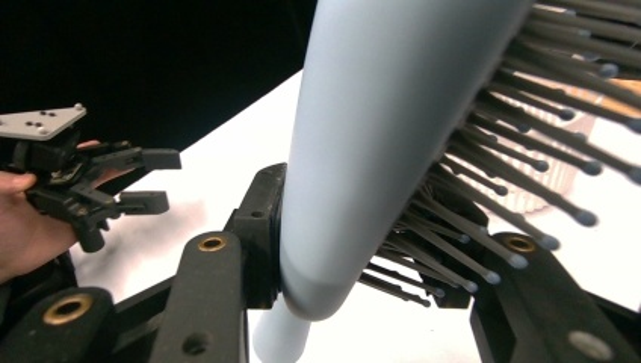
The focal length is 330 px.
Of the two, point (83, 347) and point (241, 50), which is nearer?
point (83, 347)

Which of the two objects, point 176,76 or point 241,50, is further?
point 241,50

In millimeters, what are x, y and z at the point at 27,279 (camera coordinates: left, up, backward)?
(291, -97, -325)

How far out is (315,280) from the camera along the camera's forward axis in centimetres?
7.5

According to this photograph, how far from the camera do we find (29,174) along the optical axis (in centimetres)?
29.2

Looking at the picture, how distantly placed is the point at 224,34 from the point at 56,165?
40.24 inches

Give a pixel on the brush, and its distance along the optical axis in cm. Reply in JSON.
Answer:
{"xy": [378, 136], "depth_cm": 5.0}

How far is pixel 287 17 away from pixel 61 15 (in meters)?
0.77

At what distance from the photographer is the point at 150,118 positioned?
1.08 meters

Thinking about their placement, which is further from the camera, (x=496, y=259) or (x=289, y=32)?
(x=289, y=32)

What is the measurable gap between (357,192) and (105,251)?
45.0cm

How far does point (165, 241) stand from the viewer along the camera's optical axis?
0.39 m

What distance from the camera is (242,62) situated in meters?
1.26

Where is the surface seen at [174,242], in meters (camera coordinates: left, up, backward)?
(0.168, -0.071, -0.379)

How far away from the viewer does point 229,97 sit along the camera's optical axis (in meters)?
1.25

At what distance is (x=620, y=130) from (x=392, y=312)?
273mm

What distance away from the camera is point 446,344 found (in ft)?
0.71

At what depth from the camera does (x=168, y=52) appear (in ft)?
3.51
